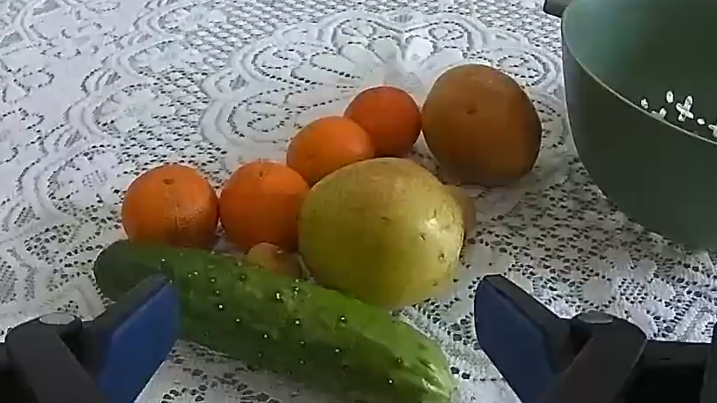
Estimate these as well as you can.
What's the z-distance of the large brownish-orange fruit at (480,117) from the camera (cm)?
It's roughly 32.8 centimeters from the lens.
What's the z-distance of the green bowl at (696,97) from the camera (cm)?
It's roughly 39.7 centimeters from the lens.
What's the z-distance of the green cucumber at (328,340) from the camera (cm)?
It's roughly 23.1 centimeters from the lens.
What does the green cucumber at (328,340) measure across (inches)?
That'd be about 1.5 inches.
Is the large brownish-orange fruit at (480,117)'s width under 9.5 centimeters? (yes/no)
yes
